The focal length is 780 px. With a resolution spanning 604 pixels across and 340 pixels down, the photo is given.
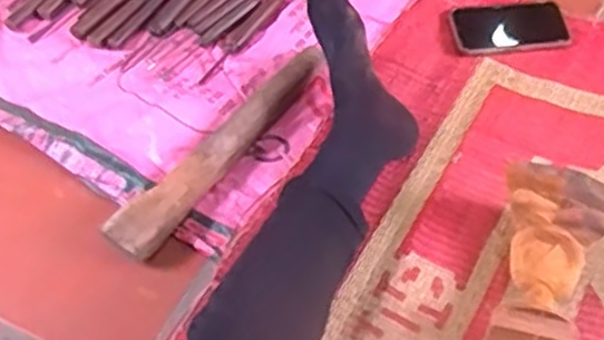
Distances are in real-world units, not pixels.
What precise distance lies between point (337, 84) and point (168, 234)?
0.237m

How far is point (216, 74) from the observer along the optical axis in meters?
0.952

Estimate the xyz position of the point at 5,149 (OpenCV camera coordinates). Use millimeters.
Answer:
(-328, -24, 906)

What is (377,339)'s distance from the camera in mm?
764

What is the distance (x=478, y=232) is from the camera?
82.2cm

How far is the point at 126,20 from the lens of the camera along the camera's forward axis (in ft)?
3.334

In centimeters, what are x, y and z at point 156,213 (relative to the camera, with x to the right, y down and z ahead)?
(-14.8, 4.3, 83.0)

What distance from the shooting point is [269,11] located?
101.0 cm

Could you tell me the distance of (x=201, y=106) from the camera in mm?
924

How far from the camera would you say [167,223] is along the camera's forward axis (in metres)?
0.834

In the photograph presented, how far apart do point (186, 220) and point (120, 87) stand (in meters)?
0.207

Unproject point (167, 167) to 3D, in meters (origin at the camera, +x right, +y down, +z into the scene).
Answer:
(-0.148, -0.004, 0.892)

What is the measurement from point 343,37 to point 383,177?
0.159 metres

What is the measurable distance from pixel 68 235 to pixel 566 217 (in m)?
0.512

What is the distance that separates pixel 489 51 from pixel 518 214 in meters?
0.262

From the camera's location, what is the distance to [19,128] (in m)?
0.908

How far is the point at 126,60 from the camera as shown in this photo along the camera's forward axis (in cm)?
98.4
